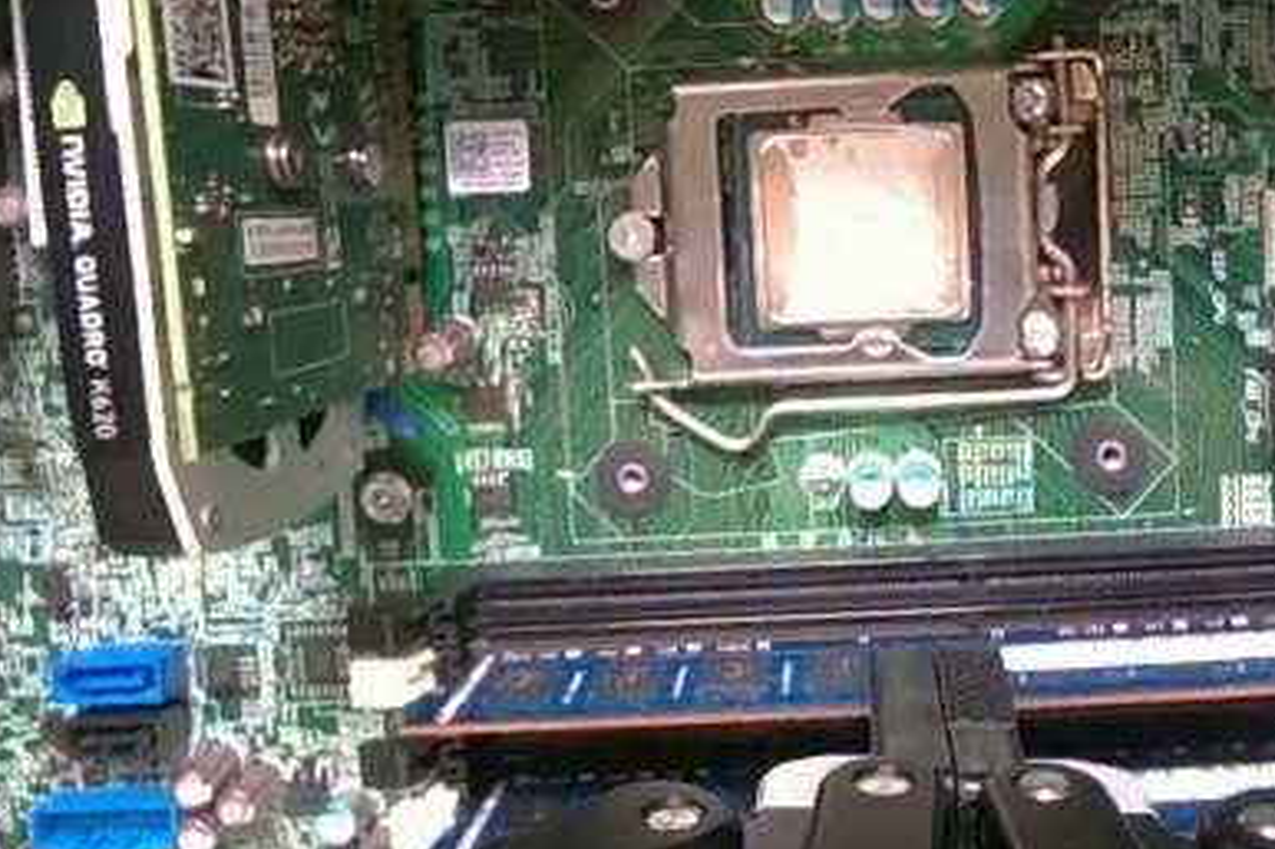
To get the processor socket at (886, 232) more centred, should the arm rotate the camera a bit right?
A. no
B. yes

B. yes

For a grab at the centre of this view, which way would the grab be too far relative to the processor socket, left or right?
A. left
B. right

A. left

